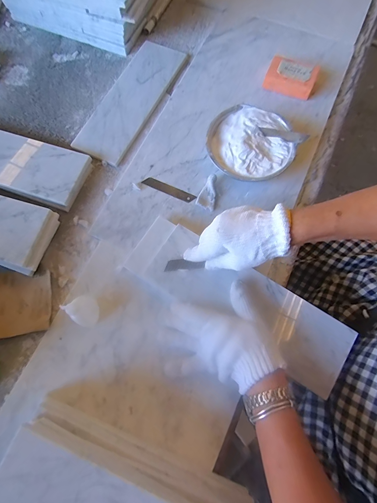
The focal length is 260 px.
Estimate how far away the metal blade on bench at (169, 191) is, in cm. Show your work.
Edge pixels: (144, 179), (194, 200)
Physical size ≈ 9.6 cm
Size in pixels = √((194 - 144)² + (200 - 179)²) = 54 px
Distance = focal length × physical size / size in pixels = 260 × 9.6 / 54 = 46.2 cm
